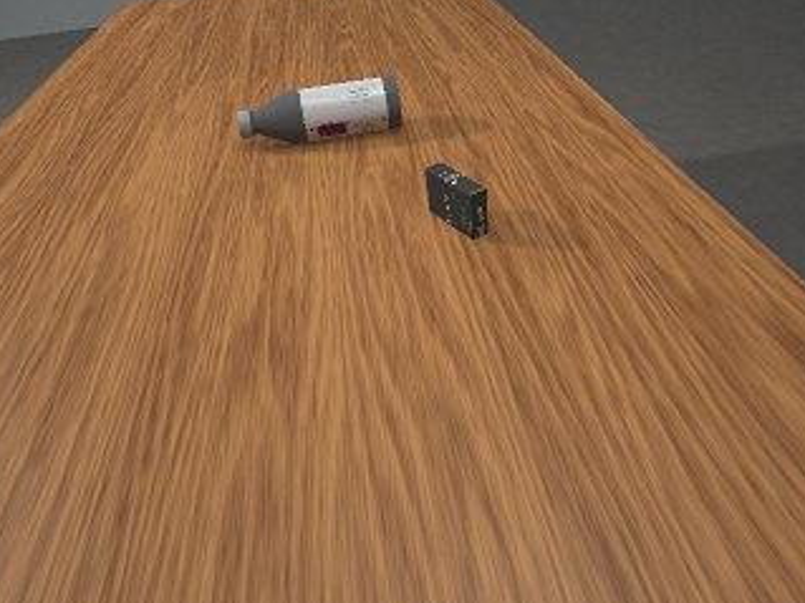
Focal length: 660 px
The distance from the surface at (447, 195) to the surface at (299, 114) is 24 cm.
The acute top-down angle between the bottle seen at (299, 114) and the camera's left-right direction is 9 degrees.
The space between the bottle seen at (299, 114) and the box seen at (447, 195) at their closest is 17 cm.
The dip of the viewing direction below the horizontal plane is 37 degrees.
